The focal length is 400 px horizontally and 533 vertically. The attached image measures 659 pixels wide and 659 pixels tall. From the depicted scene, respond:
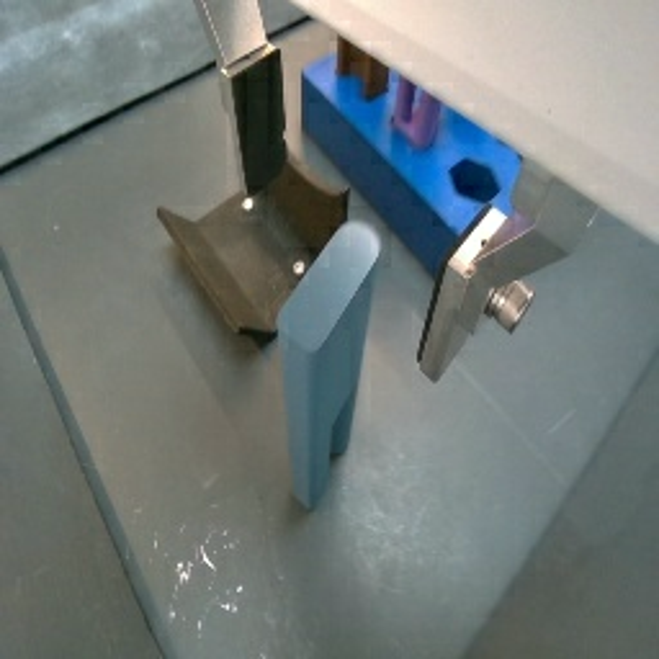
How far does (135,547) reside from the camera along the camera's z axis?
0.837 ft

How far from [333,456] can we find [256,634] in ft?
0.313

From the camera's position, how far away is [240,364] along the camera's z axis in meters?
0.314

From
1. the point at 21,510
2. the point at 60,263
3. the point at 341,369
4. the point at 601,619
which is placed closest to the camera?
the point at 341,369

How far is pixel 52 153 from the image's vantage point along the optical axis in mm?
415

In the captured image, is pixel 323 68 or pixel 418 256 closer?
pixel 418 256

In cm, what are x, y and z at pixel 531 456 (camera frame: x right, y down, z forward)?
(15.1, 6.9, 28.7)

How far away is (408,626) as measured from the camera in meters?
0.240

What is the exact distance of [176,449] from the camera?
283mm

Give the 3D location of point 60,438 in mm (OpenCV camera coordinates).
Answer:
(-176, 55, 268)

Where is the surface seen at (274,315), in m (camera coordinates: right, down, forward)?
(-0.039, -0.009, 0.325)

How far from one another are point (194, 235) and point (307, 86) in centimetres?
16.5

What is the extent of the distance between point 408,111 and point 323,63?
110mm

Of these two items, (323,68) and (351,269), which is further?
(323,68)

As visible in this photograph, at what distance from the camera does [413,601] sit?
0.806 feet

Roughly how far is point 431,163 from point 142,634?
1.078ft

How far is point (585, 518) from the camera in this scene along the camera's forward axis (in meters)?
0.249

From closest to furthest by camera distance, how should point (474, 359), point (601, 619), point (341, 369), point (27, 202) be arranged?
point (341, 369) → point (601, 619) → point (474, 359) → point (27, 202)

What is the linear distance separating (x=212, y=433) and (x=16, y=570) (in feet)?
0.395

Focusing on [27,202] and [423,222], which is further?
[27,202]

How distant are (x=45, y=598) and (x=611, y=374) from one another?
1.306 ft

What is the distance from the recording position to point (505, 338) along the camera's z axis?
1.081 feet

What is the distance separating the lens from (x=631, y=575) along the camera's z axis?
8.37 inches
